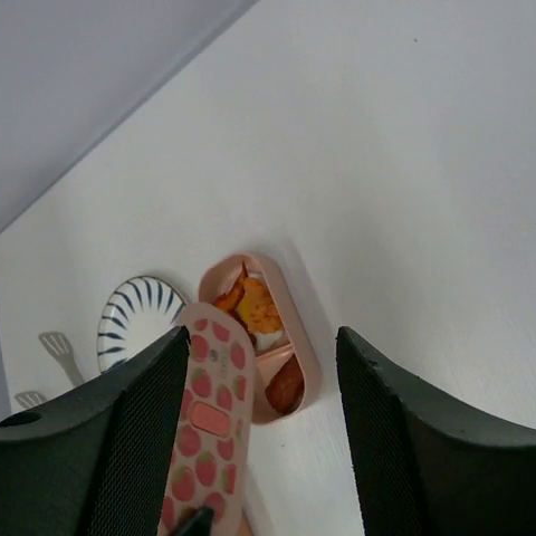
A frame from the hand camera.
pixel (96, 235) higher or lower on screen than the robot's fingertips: Higher
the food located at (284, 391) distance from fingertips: 35.1 centimetres
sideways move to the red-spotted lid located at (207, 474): Left: 4.3 centimetres
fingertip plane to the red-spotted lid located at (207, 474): 1.2 centimetres
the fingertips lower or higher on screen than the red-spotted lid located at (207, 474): Higher
